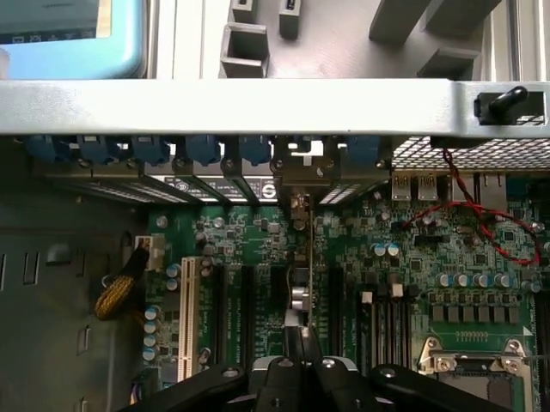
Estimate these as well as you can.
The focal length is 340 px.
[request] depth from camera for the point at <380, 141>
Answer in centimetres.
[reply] 13.5cm.
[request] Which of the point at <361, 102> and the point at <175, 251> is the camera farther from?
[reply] The point at <175, 251>.
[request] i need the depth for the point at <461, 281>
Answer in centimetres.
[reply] 23.1cm.
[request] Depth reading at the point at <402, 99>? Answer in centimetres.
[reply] 9.7cm.
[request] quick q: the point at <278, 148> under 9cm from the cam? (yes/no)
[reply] No.
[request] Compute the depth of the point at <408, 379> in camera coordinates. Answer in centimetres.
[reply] 9.7cm.
